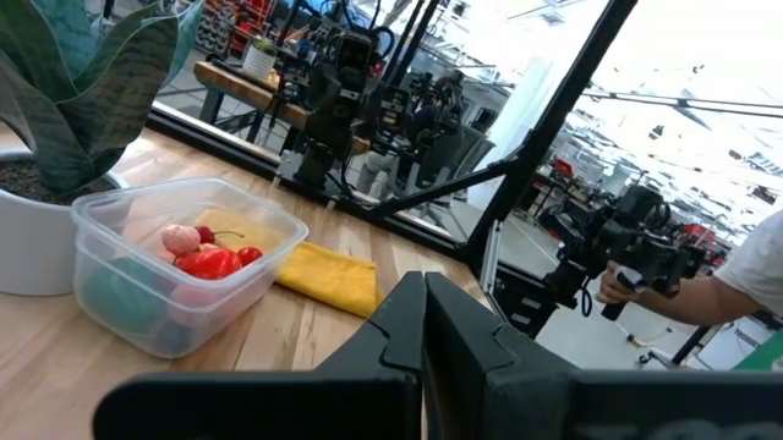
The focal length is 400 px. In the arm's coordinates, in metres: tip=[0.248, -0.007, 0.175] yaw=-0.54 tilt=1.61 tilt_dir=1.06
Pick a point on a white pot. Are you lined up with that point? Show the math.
White pot: at (37, 224)
Spot straight below the gripper: below the image
Offset right in the image ≈ -0.213 m
Offset up in the image ≈ 0.151 m
Image right, in the arm's axes = (cos(yaw), sin(yaw)) = (cos(-0.54), sin(-0.54)) = (0.858, -0.514)
Image up, in the arm's axes = (-sin(yaw), cos(yaw)) = (0.514, 0.858)
Move = offset right × image right + offset up × image up = -0.213 × (0.858, -0.514) + 0.151 × (0.514, 0.858) = (-0.105, 0.239) m
New position = tip + move = (0.248, -0.007) + (-0.105, 0.239) = (0.143, 0.232) m
Distance to move = √((-0.105)² + 0.239²) = 0.261 m
Lined up (within 0.02 m)? 0.261 ≥ 0.02, so no
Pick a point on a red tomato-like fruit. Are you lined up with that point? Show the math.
Red tomato-like fruit: at (211, 264)
Spot straight below the gripper: below the image
Offset right in the image ≈ -0.112 m
Offset up in the image ≈ 0.204 m
Image right, in the arm's axes = (cos(yaw), sin(yaw)) = (cos(-0.54), sin(-0.54)) = (0.858, -0.514)
Image up, in the arm's axes = (-sin(yaw), cos(yaw)) = (0.514, 0.858)
Move = offset right × image right + offset up × image up = -0.112 × (0.858, -0.514) + 0.204 × (0.514, 0.858) = (0.009, 0.233) m
New position = tip + move = (0.248, -0.007) + (0.009, 0.233) = (0.257, 0.226) m
Distance to move = √(0.009² + 0.233²) = 0.233 m
Lined up (within 0.02 m)? 0.233 ≥ 0.02, so no
